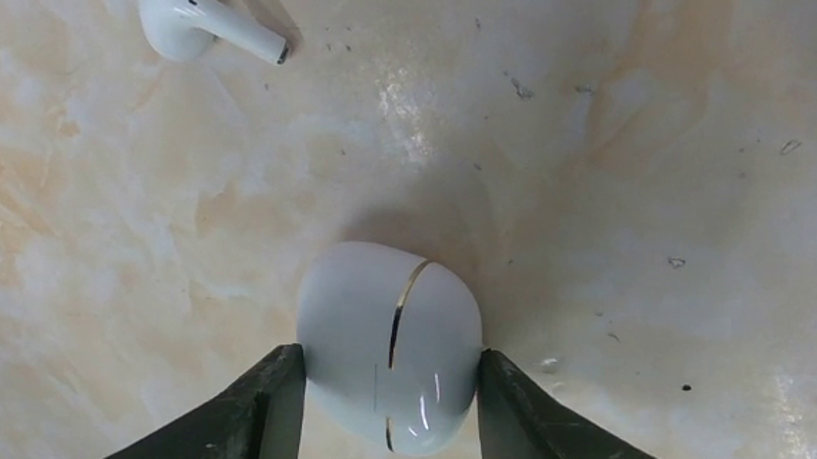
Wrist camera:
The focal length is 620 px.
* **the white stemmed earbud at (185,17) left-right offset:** 4.0 cm left
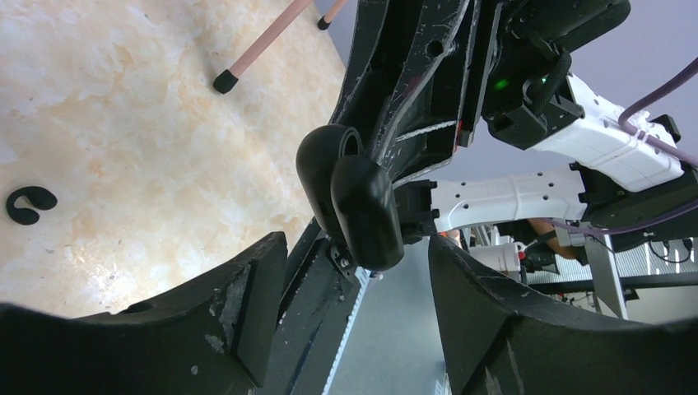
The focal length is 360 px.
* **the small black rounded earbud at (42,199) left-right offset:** 21.7 cm left
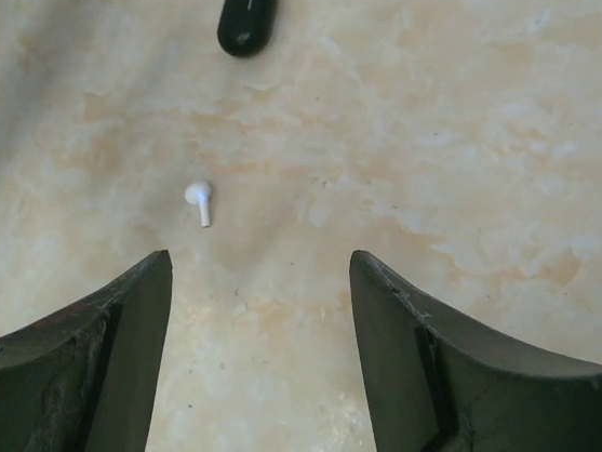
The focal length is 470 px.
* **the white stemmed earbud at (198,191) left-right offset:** 4.7 cm left
